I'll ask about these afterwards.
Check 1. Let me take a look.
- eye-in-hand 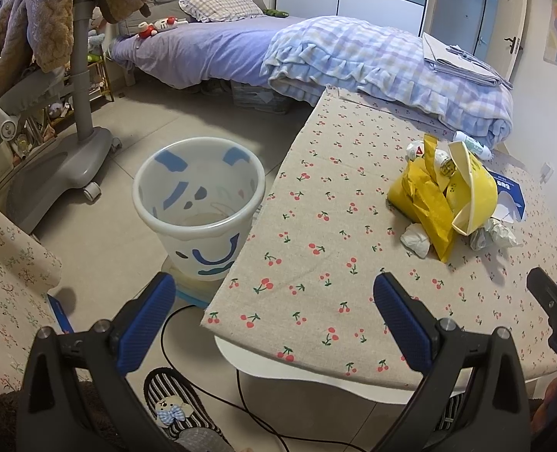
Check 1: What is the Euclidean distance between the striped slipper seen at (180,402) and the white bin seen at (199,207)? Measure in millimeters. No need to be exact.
390
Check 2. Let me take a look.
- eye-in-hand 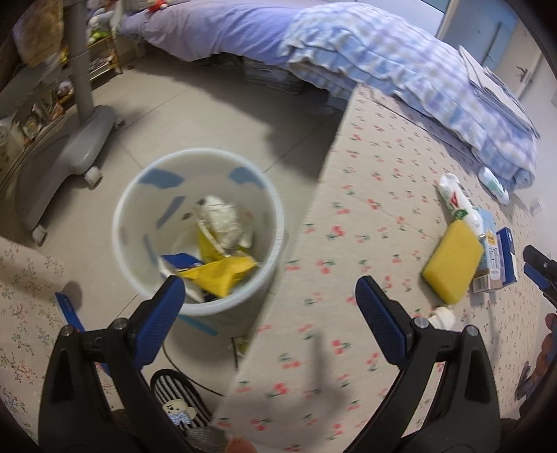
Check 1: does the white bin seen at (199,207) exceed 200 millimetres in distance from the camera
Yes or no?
Yes.
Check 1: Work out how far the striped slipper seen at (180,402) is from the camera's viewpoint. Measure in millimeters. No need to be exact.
313
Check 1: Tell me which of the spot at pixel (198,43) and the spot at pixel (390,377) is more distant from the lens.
spot at pixel (198,43)
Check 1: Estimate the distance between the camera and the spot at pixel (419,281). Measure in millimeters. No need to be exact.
224
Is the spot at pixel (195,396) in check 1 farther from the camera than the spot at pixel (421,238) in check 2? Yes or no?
Yes.
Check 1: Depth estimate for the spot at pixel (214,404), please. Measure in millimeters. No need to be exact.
368
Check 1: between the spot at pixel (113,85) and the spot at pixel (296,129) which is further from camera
spot at pixel (113,85)
